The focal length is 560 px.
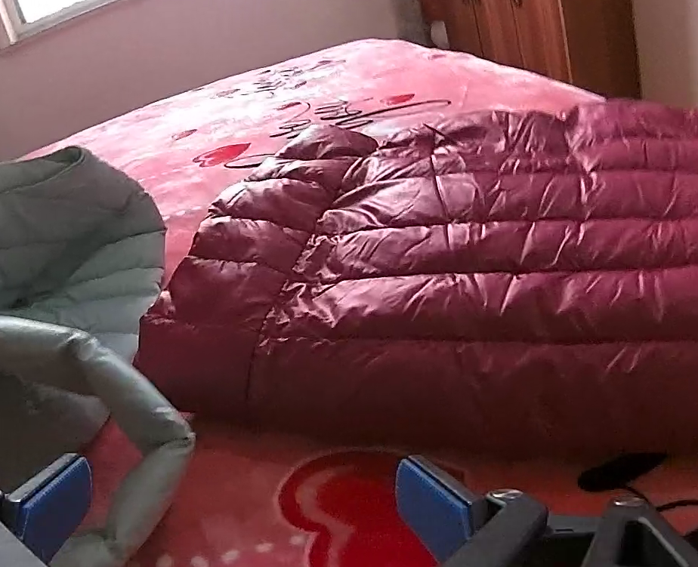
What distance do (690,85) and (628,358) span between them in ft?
4.731

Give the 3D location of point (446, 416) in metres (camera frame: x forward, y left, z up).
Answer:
(0.202, -0.037, -0.048)

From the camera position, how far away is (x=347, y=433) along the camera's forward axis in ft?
0.720

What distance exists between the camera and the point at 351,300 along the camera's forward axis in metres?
0.227

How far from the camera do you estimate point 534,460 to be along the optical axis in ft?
0.665

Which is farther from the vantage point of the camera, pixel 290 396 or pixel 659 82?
pixel 659 82

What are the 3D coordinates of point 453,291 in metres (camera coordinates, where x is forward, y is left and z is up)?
(0.215, -0.041, -0.003)

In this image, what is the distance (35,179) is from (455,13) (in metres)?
1.967

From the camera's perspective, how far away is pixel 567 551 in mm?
86

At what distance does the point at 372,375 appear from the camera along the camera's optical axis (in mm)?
210

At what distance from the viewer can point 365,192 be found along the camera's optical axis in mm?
300

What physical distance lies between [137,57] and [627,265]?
2290 millimetres

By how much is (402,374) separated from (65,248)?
256 mm

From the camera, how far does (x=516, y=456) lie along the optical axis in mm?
203

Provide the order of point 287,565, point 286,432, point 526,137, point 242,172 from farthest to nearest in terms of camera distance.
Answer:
point 242,172
point 526,137
point 286,432
point 287,565

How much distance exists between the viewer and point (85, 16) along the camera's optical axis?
1952 millimetres

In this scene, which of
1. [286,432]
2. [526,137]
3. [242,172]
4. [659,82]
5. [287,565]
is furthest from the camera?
[659,82]

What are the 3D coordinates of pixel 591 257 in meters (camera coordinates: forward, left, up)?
(0.219, -0.101, 0.013)

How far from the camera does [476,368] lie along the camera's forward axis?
0.200 meters

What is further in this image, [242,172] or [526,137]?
[242,172]

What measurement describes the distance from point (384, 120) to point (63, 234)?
34.7 centimetres

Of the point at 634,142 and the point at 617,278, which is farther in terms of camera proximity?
the point at 634,142

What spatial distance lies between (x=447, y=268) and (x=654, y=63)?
1.523m
